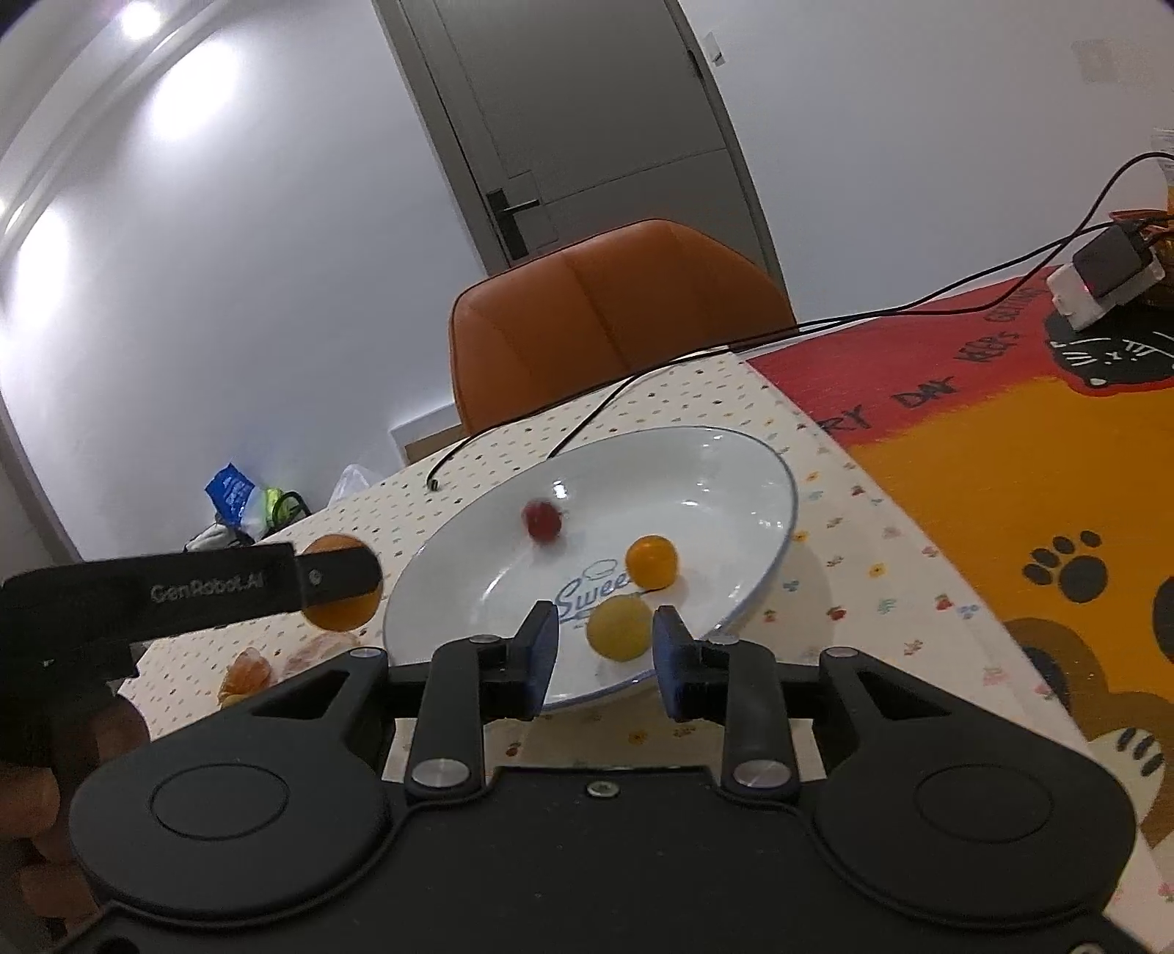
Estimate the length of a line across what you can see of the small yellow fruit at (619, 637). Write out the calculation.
Real size ≈ 2.6 cm
Edge pixels: (619, 595), (619, 661)
Apparent size = 661 - 595 = 66 px
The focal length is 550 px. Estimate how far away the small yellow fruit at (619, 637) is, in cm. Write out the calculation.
Distance from the camera = focal length × real size / apparent size = 550 × 2.6 / 66 = 21.7 cm
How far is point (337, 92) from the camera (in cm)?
125.9
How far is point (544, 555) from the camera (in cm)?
30.9
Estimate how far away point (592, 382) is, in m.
0.70
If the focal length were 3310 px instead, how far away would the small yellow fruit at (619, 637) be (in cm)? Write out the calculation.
Distance from the camera = focal length × real size / apparent size = 3310 × 2.6 / 66 = 130.4 cm
